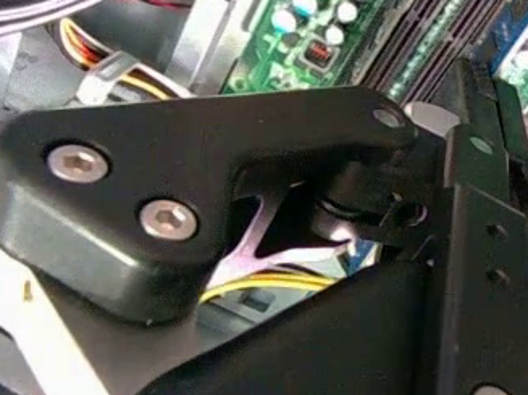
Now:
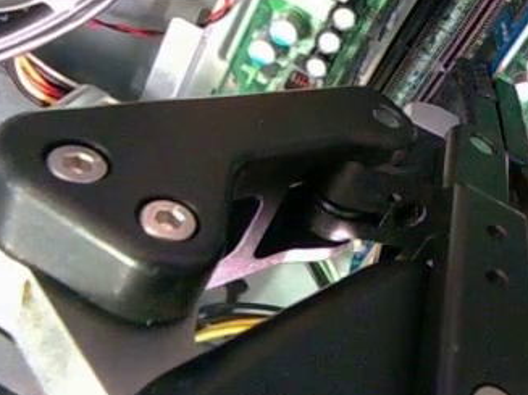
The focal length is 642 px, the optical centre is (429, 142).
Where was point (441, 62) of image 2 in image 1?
[450, 32]
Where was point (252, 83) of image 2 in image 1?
[273, 52]
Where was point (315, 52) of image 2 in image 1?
[334, 21]
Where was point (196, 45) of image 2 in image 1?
[220, 18]
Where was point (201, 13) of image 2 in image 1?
out of view
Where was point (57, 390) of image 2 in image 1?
on the gripper
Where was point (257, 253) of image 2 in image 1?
on the gripper
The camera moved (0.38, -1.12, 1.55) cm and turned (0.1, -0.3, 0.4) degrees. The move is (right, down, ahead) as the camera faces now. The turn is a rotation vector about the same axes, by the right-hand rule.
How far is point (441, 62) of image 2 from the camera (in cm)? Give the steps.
Same point in image 1: (450, 32)
Lens distortion: small
With the camera's turn undone = (450, 32) rotated by (-0.1, 0.3, -0.4) degrees = (453, 33)
Parallax in y = 33 - 62 = -29 px
Pixels from centre = 33 - 142 = -109 px
Depth = (focal length * move down - pixels from centre * move ahead) / parallax = (642 * (-1.12) - (-109) * 1.55) / (-29) = (-719.04 - (-168.95)) / (-29) = -550.09 / (-29) = 19.0 cm
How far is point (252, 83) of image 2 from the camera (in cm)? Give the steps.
Same point in image 1: (273, 52)
Lens distortion: small
With the camera's turn undone = (273, 52) rotated by (-0.1, 0.3, -0.4) degrees = (276, 54)
Parallax in y = 54 - 83 = -29 px
Pixels from centre = 54 - 142 = -88 px
Depth = (focal length * move down - pixels from centre * move ahead) / parallax = (642 * (-1.12) - (-88) * 1.55) / (-29) = (-719.04 - (-136.4)) / (-29) = -582.64 / (-29) = 20.1 cm
